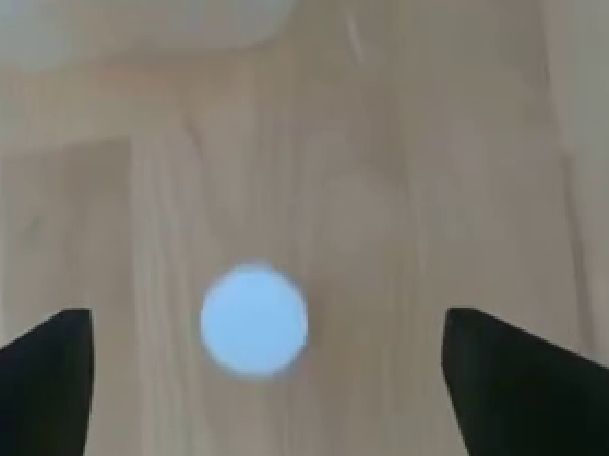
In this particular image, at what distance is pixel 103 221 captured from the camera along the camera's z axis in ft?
0.76

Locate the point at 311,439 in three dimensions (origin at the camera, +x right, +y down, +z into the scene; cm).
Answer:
(0.1, 6.5, 21.9)

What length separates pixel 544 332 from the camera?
219mm

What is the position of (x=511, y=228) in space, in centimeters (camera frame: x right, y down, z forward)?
(6.1, 0.0, 22.3)

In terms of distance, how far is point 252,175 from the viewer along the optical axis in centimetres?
22.9

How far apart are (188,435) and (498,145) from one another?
0.13 metres

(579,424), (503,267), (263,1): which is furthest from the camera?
(503,267)

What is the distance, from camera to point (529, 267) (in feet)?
0.73

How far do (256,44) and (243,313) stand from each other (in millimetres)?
106

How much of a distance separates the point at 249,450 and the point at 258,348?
0.07 m

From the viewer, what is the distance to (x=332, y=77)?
231 mm

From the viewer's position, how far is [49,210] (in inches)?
9.13

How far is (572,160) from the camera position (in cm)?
22.4

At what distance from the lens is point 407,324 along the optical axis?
8.71 inches

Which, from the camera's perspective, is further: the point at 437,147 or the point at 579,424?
the point at 437,147

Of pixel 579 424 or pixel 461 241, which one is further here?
pixel 461 241

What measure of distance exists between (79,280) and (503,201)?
137mm
